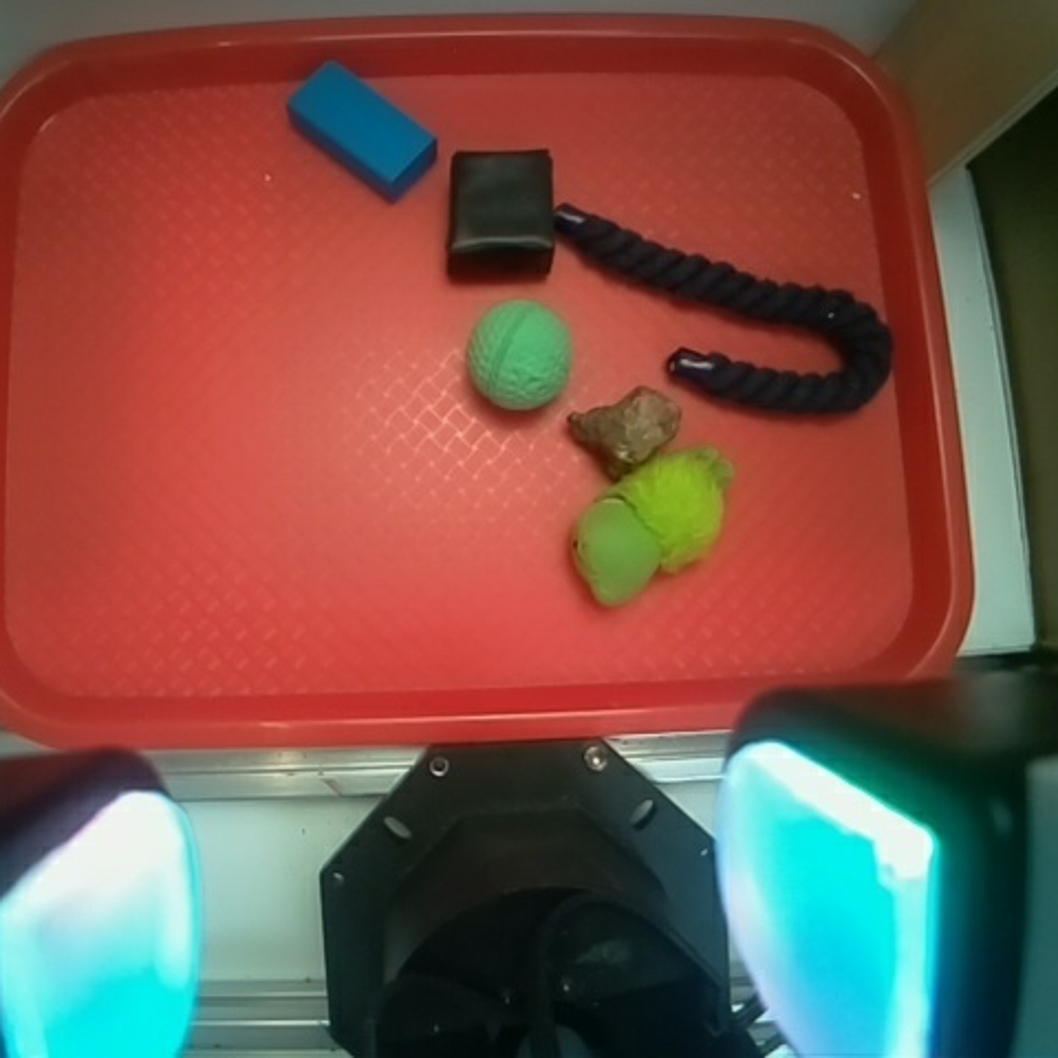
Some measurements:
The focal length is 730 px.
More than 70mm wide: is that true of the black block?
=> No
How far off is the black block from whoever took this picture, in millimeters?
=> 301mm
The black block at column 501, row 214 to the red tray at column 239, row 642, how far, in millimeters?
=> 209mm
